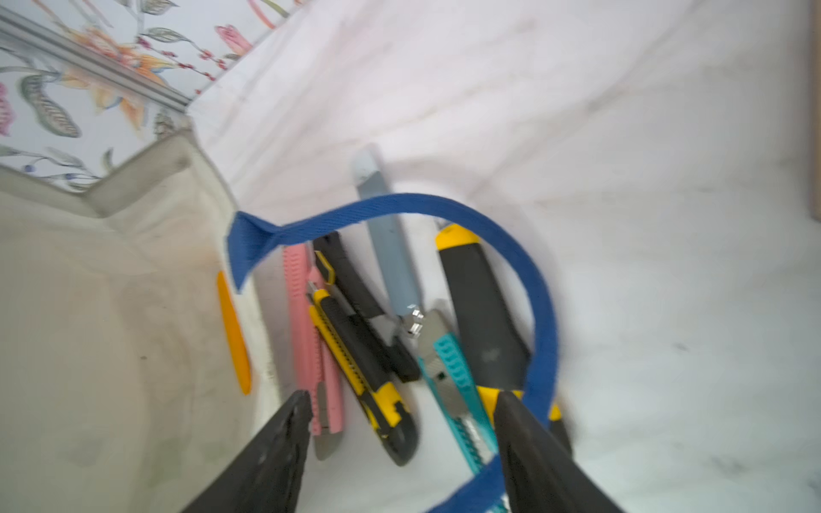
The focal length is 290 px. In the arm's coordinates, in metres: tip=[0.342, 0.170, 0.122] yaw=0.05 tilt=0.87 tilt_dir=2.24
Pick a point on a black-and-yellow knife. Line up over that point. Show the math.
Black-and-yellow knife: pixel (494, 349)
Where the gripper would land: (492, 367)
Gap right in the picture ≈ 0.001 m
Gap up in the picture ≈ 0.009 m
Picture right, in the arm's axes = (cos(yaw), sin(yaw)) = (cos(0.05), sin(0.05)) = (0.999, 0.050)
Picture up, in the arm's axes = (-sin(yaw), cos(yaw)) = (-0.050, 0.999)
Move = gap right × picture right + gap up × picture up = 0.001 × (0.999, 0.050) + 0.009 × (-0.050, 0.999) = (0.001, 0.009) m
Goal = tip + move = (0.342, 0.170) + (0.001, 0.009) = (0.343, 0.179) m
Distance to move = √(0.001² + 0.009²) = 0.009 m
Lined up already (within 0.02 m)? 0.009 < 0.02, so yes
